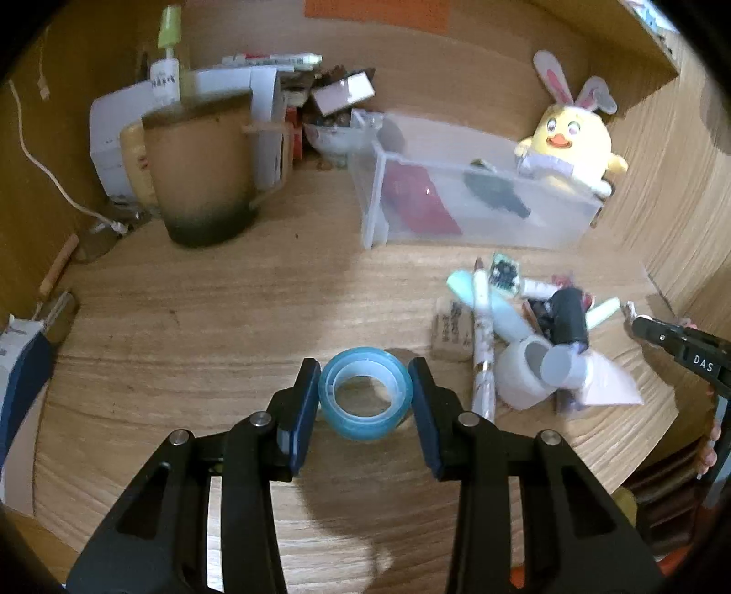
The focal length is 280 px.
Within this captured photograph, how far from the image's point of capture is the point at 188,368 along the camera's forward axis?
0.13 metres

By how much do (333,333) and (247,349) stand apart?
0.166ft

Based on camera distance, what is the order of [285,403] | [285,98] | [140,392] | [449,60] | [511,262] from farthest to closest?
[449,60] > [285,98] > [511,262] > [140,392] > [285,403]

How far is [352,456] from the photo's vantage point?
0.11 metres

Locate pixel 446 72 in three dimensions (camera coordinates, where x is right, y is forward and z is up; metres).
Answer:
(0.126, 0.322, 0.346)

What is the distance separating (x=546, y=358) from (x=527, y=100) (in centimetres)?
49.5

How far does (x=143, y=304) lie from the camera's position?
15.5 centimetres

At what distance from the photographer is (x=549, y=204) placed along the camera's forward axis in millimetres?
209

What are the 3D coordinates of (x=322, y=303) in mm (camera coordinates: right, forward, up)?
(-27, 176, -5)

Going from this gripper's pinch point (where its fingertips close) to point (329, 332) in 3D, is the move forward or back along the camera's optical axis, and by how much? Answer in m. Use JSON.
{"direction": "forward", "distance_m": 0.031}

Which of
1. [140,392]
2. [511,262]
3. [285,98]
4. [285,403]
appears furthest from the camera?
[285,98]

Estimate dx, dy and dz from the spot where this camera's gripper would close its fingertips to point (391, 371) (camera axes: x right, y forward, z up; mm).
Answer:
(11, -19, 4)

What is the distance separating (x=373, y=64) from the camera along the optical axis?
30.6 cm

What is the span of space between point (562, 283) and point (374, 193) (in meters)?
0.19

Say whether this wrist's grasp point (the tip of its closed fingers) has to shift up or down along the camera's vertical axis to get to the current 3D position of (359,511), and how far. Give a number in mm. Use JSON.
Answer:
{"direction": "down", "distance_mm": 60}

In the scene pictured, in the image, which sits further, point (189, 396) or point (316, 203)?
point (316, 203)

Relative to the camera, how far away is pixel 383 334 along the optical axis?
164 millimetres

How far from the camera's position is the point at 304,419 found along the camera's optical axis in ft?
0.26

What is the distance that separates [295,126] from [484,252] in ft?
0.82

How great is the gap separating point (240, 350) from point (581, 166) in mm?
483

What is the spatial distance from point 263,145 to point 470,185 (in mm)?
191

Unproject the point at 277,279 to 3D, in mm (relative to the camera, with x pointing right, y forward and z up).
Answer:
(-60, 186, 10)

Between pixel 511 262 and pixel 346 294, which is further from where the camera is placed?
pixel 511 262

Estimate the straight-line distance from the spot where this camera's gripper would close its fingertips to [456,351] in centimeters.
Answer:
5.5

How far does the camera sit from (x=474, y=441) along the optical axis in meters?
0.06

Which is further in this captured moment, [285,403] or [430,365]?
[430,365]

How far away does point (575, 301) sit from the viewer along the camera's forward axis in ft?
0.50
